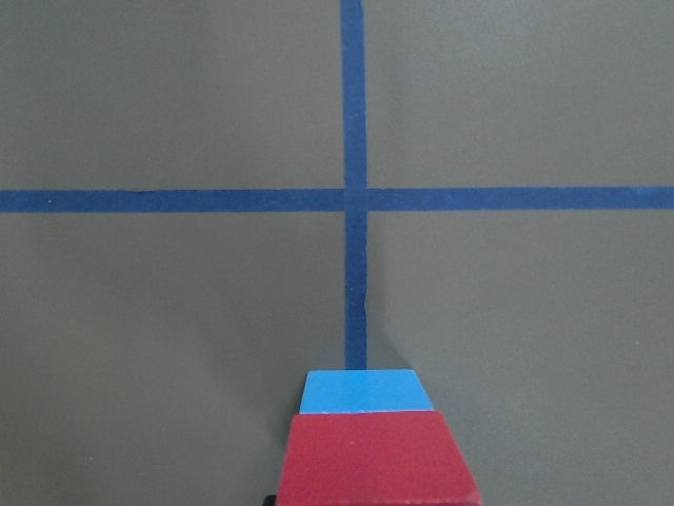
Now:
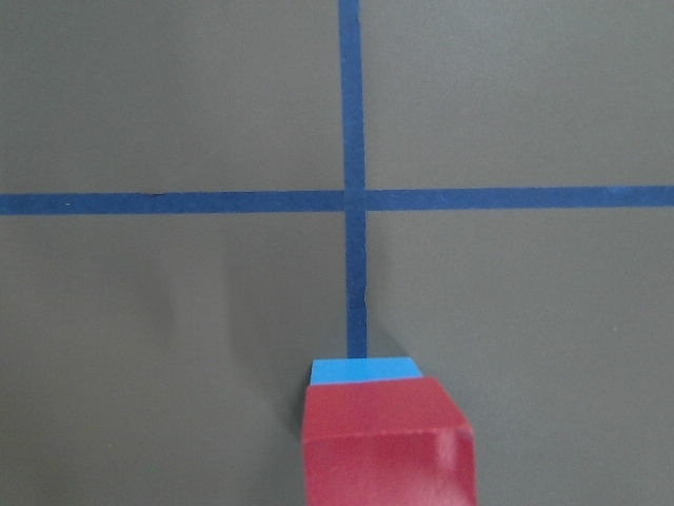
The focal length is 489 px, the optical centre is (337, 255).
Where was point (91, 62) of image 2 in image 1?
[75, 50]
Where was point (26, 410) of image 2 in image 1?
[6, 418]
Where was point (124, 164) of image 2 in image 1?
[110, 159]
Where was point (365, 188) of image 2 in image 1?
[367, 186]
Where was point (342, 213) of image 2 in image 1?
[342, 213]
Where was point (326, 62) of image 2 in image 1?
[326, 50]
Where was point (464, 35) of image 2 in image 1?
[476, 21]
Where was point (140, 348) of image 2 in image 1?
[125, 355]
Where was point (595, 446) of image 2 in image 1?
[613, 469]
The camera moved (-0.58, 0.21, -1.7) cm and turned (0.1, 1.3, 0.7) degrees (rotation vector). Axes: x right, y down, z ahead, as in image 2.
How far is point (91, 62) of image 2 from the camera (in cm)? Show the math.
In image 1: (75, 50)
Lens distortion: small
Without the rotation = (75, 50) rotated by (-0.1, -1.3, -0.7) degrees = (58, 52)
Disparity in x = 58 − 91 = -33 px
Pixels from centre = 58 − 337 = -279 px
Depth = (focal length × move right − pixels from centre × move ahead) ÷ disparity = (489 × (-0.58) − (-279) × (-1.7)) ÷ (-33) = (-283.62 − 474.3) ÷ (-33) = -757.92 ÷ (-33) = 23.0 cm
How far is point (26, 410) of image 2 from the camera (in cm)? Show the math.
In image 1: (6, 418)
Lens distortion: small
Without the rotation = (6, 418) rotated by (-0.1, -1.3, -0.7) degrees = (-9, 426)
Disparity in x = -9 − 26 = -35 px
Pixels from centre = -9 − 337 = -346 px
Depth = (focal length × move right − pixels from centre × move ahead) ÷ disparity = (489 × (-0.58) − (-346) × (-1.7)) ÷ (-35) = (-283.62 − 588.2) ÷ (-35) = -871.82 ÷ (-35) = 24.9 cm
